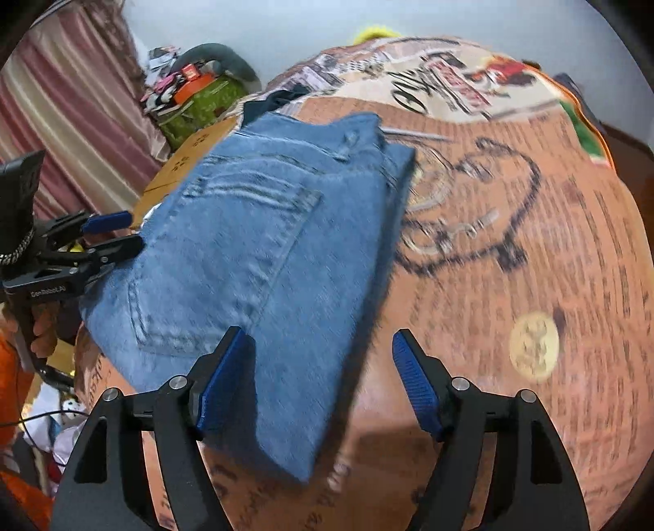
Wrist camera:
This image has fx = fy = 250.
What's the range from the camera to the green bag located at (196, 106)? Use millimeters. Tell me briefly.
The range from the camera to the green bag located at (196, 106) is 1198 mm.
What's the range from the camera to pixel (166, 87)? Use millimeters. Tell me briefly.
The range from the camera to pixel (166, 87) is 1088 mm.
What's the range from the camera to pixel (140, 163)? Use millimeters. Tell me briefly.
The range from the camera to pixel (140, 163) is 1306 mm.
What's the range from the camera to pixel (242, 218)? Use millimeters. Tell me briefly.
The range from the camera to pixel (242, 218) is 154 mm.
What's the range from the camera to pixel (355, 272)? Use millimeters. Tell me briefly.
The range from the camera to pixel (355, 272) is 131 mm.
What's the range from the camera to pixel (243, 147)? Use millimeters. Tell me briefly.
The range from the camera to pixel (243, 147) is 210 mm.
